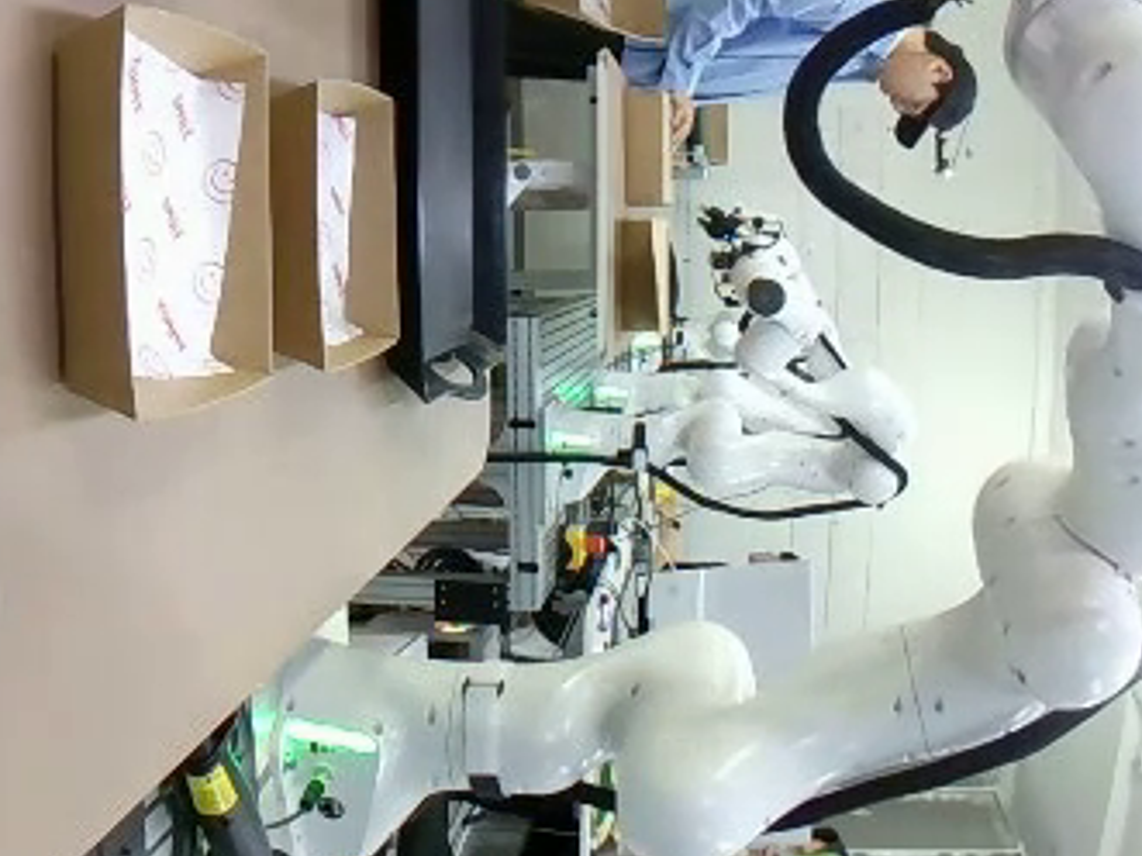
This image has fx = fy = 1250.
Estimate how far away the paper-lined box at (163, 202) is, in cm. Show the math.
True size ≈ 15.7 cm
Edges: (159, 11), (169, 414)
Size in pixels = √((169 − 159)² + (414 − 11)²) = 403 px
Distance = focal length × true size / size in pixels = 1250 × 15.7 / 403 = 48.7 cm
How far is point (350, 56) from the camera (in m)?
0.737
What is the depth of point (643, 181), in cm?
259.8
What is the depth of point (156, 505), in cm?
50.9
